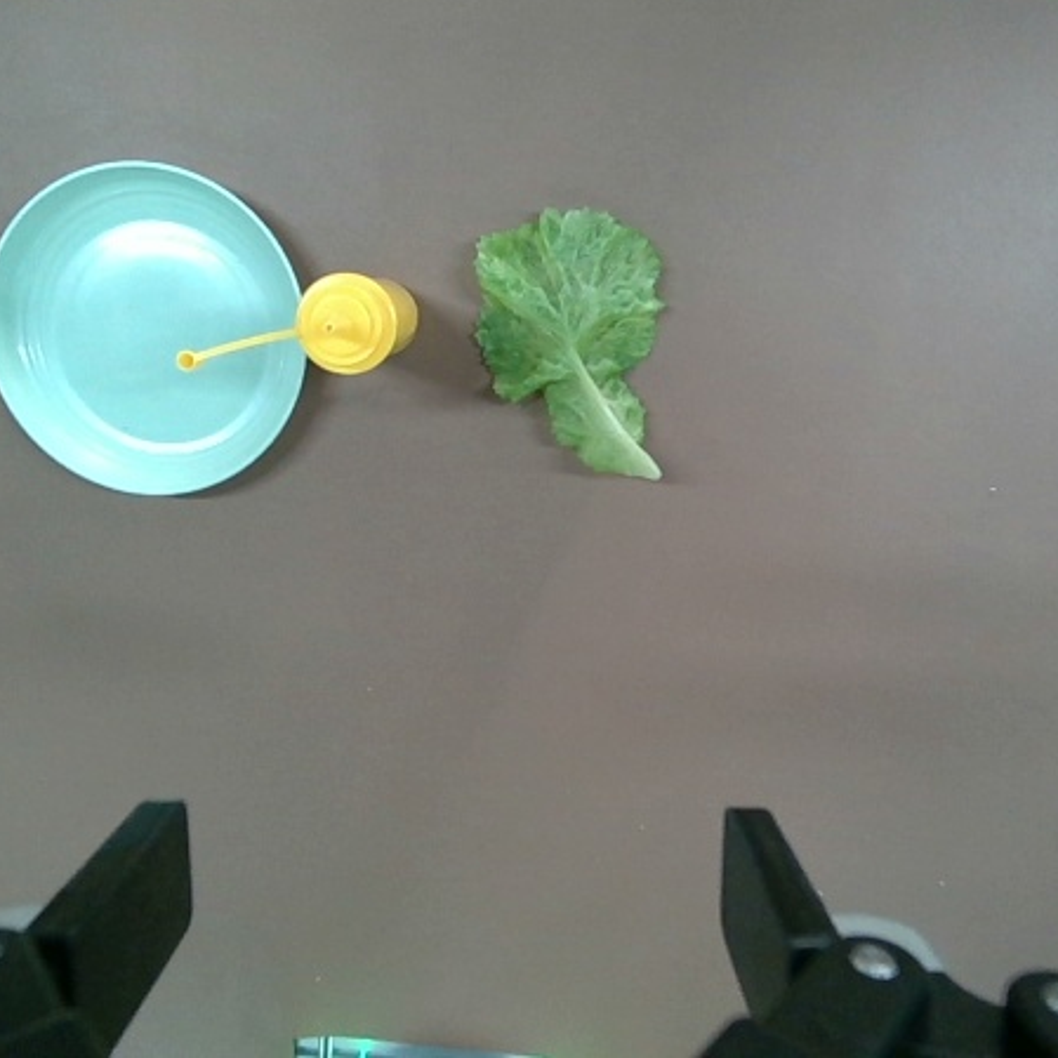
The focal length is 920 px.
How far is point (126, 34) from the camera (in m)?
0.539
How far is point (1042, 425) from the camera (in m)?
0.569
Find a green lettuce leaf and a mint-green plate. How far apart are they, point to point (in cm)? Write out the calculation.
Green lettuce leaf: pixel (569, 321), depth ≈ 54.5 cm
Mint-green plate: pixel (133, 262), depth ≈ 55.8 cm
Gap across the image ≈ 27.0 cm
Depth gap = 55.8 - 54.5 = 1.3 cm
Straight-line distance = √(gap across the image² + depth gap²) = √(27.0² + 1.3²) = 27.0 cm
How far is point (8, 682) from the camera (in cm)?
62.1
